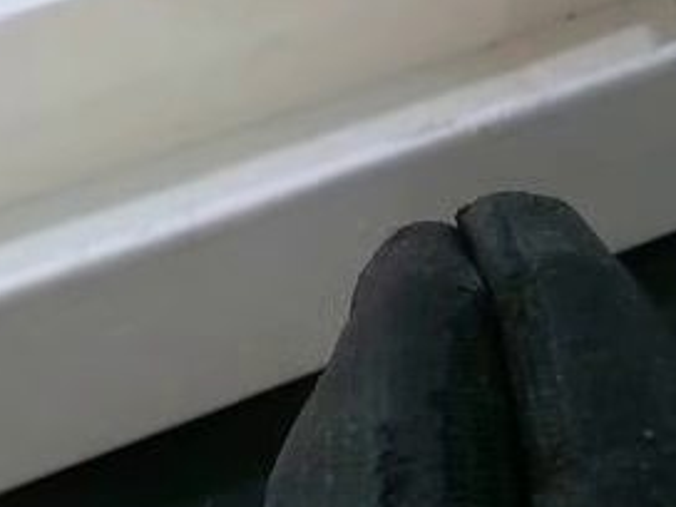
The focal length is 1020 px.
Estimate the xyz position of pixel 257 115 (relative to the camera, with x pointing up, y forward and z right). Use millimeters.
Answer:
(23, 166, -13)

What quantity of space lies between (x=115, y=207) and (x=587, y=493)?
0.109 metres

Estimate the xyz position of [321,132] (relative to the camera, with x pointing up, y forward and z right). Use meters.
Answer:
(0.020, 0.164, -0.003)

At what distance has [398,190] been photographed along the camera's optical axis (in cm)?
11.4

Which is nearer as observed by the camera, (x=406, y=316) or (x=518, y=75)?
(x=406, y=316)

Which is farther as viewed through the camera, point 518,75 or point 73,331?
point 518,75

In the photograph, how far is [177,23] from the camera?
0.491 ft

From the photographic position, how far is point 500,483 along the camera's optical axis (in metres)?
0.065

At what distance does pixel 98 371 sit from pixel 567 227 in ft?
0.193

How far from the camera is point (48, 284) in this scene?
10.7cm

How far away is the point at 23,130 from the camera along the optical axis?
0.152m

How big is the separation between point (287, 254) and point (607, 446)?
0.058 m

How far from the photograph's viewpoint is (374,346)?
0.073 meters

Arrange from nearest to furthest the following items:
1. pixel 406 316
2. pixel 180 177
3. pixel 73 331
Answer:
pixel 406 316 < pixel 73 331 < pixel 180 177

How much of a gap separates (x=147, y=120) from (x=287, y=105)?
0.023 metres

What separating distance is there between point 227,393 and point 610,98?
0.191 feet

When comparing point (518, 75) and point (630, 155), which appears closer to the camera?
point (630, 155)

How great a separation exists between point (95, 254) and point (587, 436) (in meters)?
0.061

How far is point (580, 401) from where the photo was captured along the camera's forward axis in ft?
0.216

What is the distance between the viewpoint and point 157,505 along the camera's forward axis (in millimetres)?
128

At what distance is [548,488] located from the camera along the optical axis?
0.064m

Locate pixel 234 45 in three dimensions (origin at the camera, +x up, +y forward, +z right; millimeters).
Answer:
(32, 155, -16)

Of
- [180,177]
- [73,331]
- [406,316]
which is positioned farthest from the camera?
[180,177]
